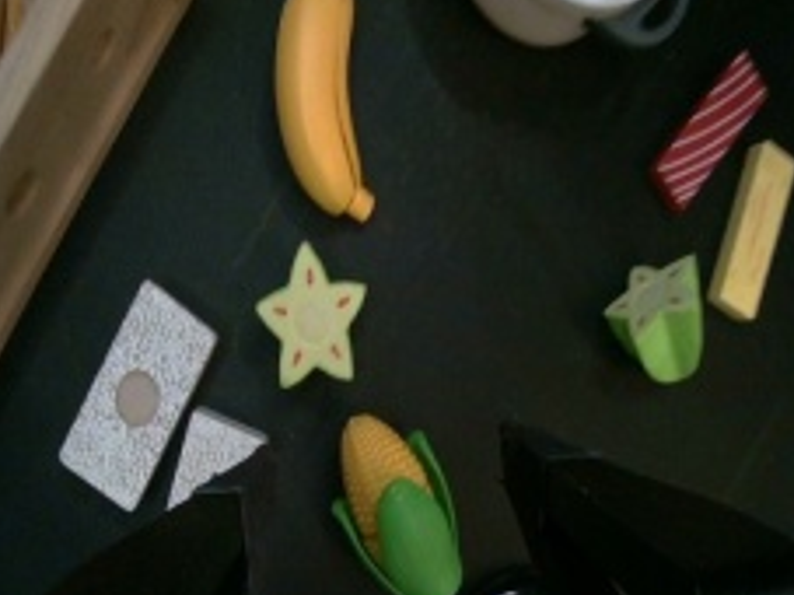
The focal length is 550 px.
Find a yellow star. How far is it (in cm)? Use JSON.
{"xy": [306, 313], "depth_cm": 24.3}
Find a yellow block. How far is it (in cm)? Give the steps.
Position in the image: (753, 229)
Opposite edges: (730, 224), (777, 237)
Size in pixels = sqrt((777 - 730)^2 + (237 - 224)^2) = 49 px
True size ≈ 3.0 cm
Distance = focal length * true size / size in pixels = 550 * 3.0 / 49 = 33.7 cm
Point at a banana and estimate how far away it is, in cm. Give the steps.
Position in the image: (323, 85)
Opposite edges: (278, 96), (348, 90)
Size in pixels = sqrt((348 - 278)^2 + (96 - 90)^2) = 70 px
True size ≈ 3.1 cm
Distance = focal length * true size / size in pixels = 550 * 3.1 / 70 = 24.4 cm
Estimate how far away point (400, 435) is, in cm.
28.6
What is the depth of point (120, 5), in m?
0.209
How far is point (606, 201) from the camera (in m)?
0.303
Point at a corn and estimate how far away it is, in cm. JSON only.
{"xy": [397, 516], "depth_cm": 24.4}
